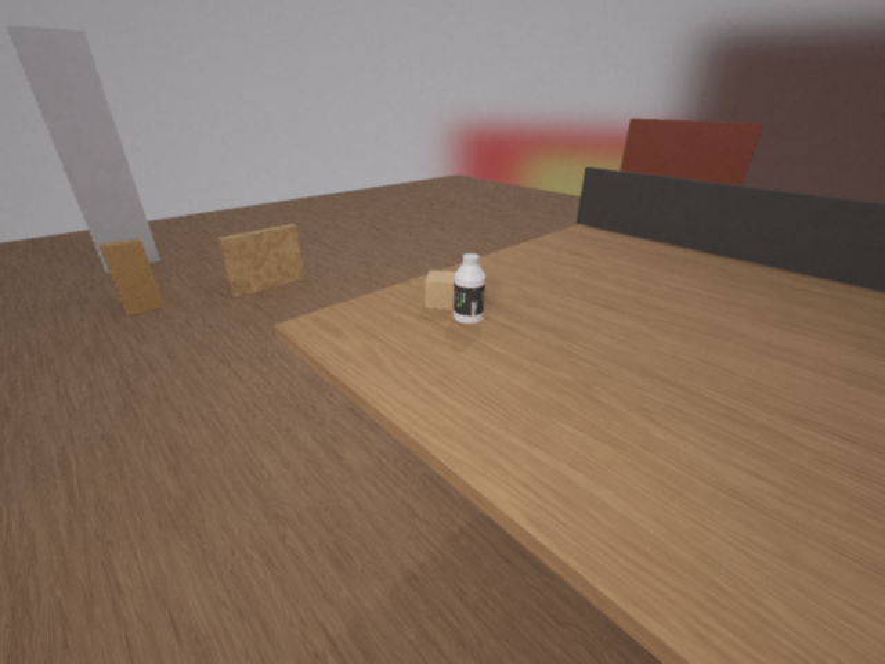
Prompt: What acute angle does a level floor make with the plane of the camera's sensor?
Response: Roughly 61°.

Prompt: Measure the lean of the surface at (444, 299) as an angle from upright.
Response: Roughly 0°.

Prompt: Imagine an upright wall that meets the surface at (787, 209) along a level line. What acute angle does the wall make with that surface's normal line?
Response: Roughly 90°.

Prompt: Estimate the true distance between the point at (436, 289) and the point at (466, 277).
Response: Roughly 10 cm.

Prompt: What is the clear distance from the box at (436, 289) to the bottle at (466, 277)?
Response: Roughly 1 cm.

